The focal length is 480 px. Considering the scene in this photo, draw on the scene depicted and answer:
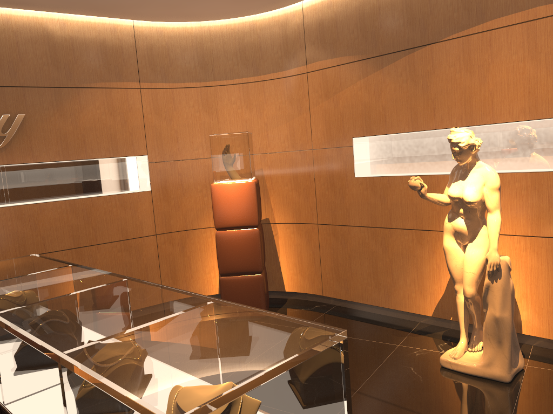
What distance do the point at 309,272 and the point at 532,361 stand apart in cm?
248

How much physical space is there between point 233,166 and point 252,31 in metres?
1.70

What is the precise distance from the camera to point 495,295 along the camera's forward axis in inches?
133

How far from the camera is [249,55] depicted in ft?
18.1

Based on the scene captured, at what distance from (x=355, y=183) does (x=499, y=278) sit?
6.26 feet

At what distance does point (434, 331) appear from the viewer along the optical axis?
443cm

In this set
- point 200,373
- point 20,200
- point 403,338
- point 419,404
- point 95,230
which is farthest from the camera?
point 95,230

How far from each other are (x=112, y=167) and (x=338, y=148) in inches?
96.4

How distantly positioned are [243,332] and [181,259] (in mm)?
4402

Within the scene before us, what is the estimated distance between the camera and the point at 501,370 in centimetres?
341

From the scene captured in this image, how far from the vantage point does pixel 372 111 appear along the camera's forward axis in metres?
4.69

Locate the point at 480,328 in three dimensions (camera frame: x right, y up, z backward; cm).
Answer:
(162, -97, -380)

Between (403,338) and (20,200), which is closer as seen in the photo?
(403,338)

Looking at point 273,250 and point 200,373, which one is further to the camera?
point 273,250

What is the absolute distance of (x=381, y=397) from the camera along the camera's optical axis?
3.35 meters

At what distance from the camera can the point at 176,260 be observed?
568 cm

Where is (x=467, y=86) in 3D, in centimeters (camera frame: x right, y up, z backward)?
(161, 101, -402)

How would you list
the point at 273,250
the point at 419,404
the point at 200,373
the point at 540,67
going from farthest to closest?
the point at 273,250, the point at 540,67, the point at 419,404, the point at 200,373

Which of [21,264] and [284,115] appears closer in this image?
[21,264]

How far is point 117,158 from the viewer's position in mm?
5249

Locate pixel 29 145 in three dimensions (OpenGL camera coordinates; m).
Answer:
(-2.44, 0.61, -4.74)

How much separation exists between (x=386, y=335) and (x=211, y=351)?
11.3 ft

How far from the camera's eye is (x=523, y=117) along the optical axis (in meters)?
3.75
